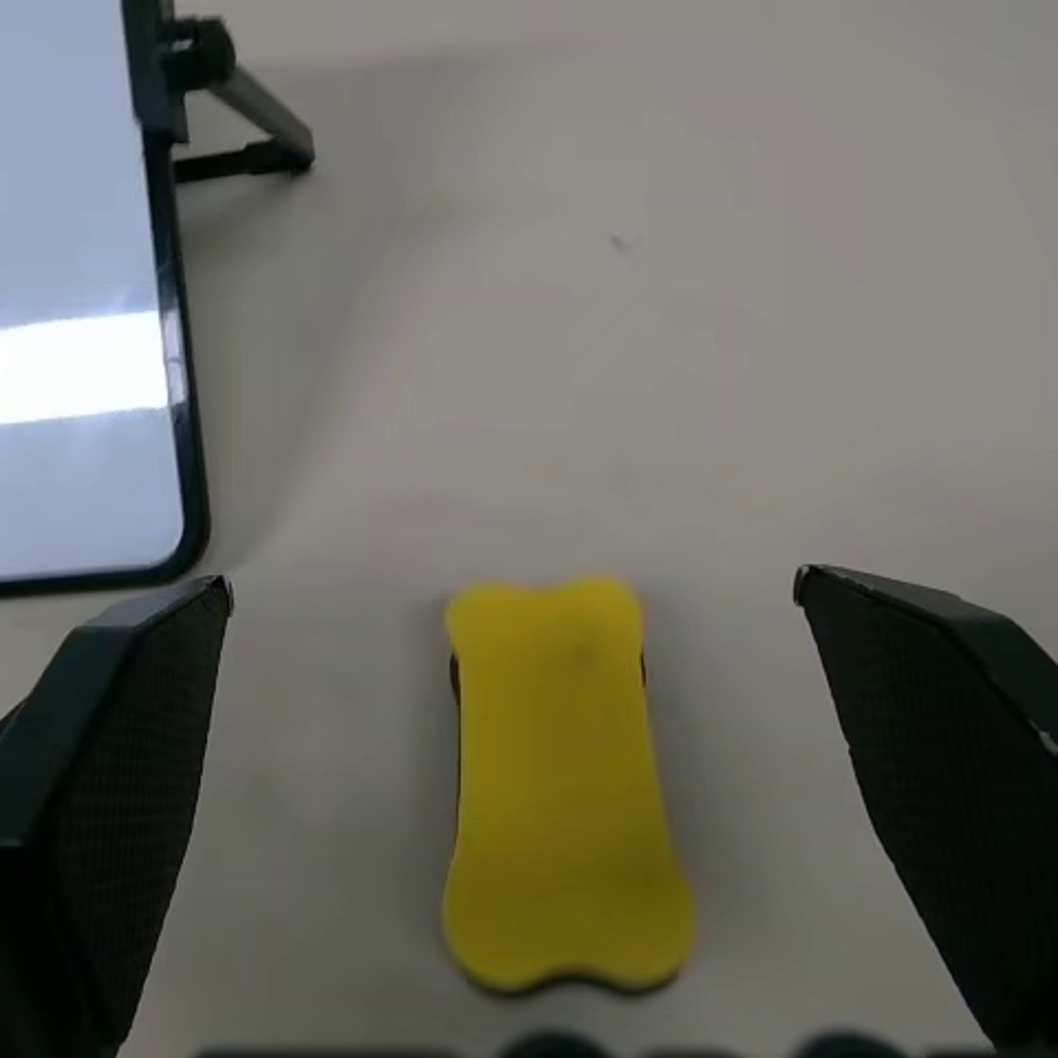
Jaw opening for the yellow eraser? Give it in cm. Leave out the unit.

3.3

Can you estimate how long the yellow eraser is? Give it in cm. Leave out the unit.

6.6

how far away is the yellow eraser from the camera in this shot
Give it in cm. Leave out the unit.

14.4

